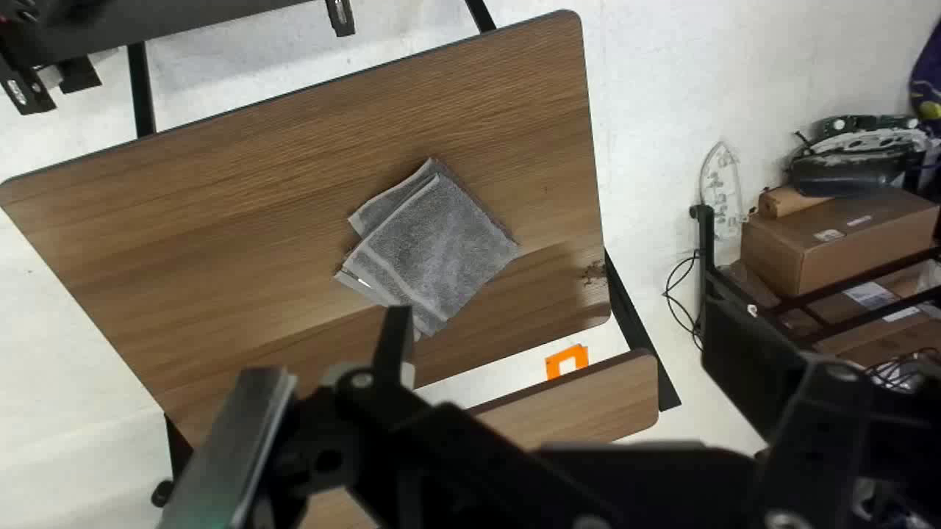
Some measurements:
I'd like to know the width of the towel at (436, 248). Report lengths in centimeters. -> approximately 18.6 centimeters
